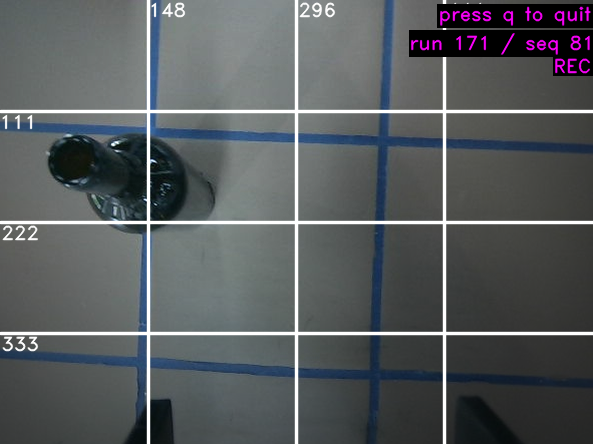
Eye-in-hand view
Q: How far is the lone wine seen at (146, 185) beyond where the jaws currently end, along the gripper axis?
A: 6.3 inches.
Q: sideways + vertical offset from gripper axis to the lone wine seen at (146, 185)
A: 3.9 inches to the left and 3.1 inches up.
